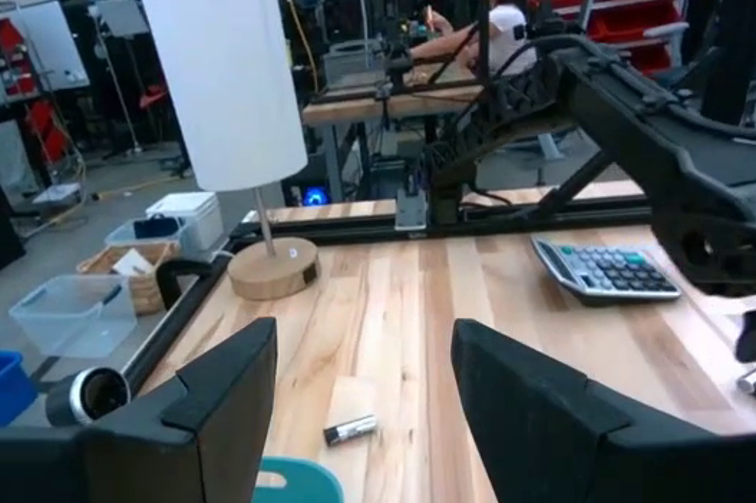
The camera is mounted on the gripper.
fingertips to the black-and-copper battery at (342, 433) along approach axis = 25.0 centimetres.
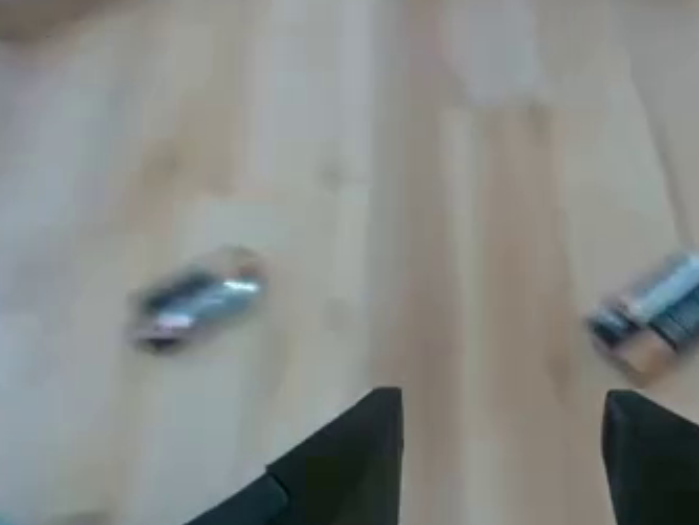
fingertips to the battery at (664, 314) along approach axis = 12.1 centimetres.
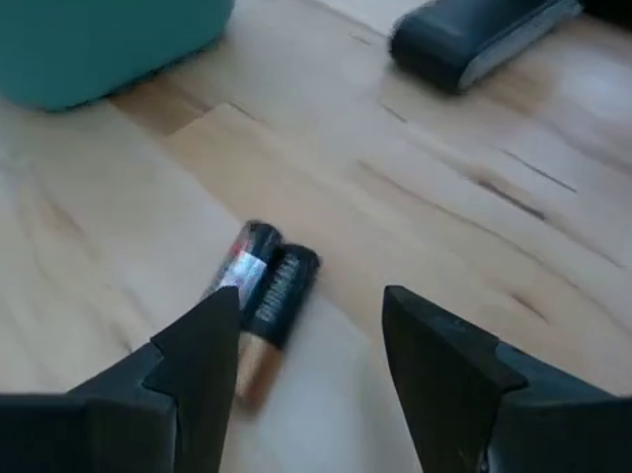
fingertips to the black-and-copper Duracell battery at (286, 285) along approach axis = 2.1 centimetres.
